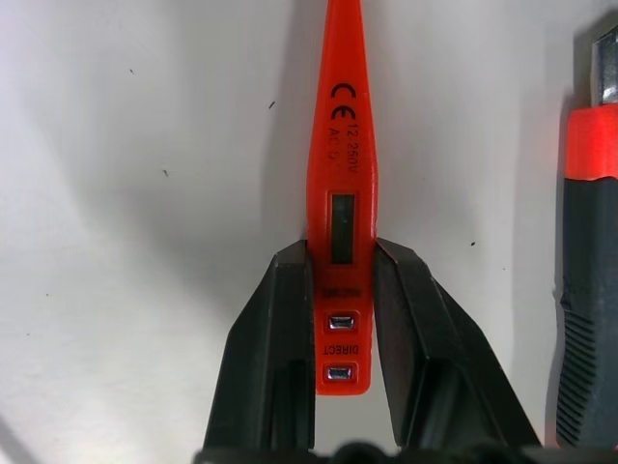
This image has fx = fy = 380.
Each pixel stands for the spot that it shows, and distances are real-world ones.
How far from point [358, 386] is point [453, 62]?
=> roughly 0.084 m
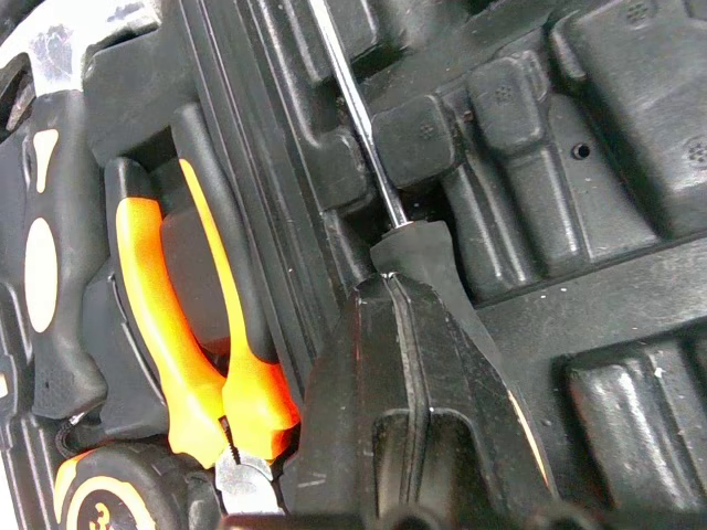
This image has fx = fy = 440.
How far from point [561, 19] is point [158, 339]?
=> roughly 0.128 m
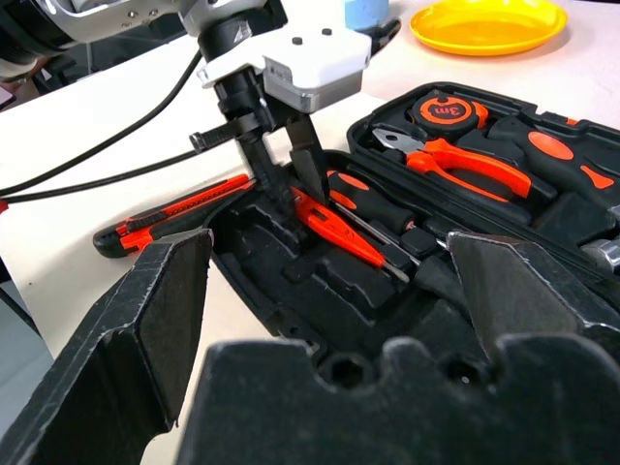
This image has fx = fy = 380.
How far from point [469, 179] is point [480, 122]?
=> roughly 0.079 m
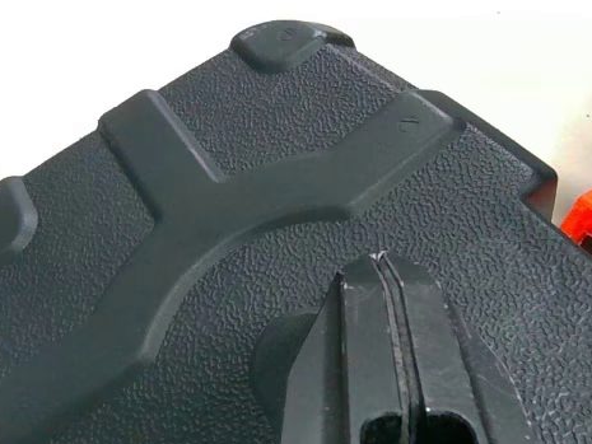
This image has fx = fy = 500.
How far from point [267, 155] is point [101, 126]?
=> roughly 0.060 m
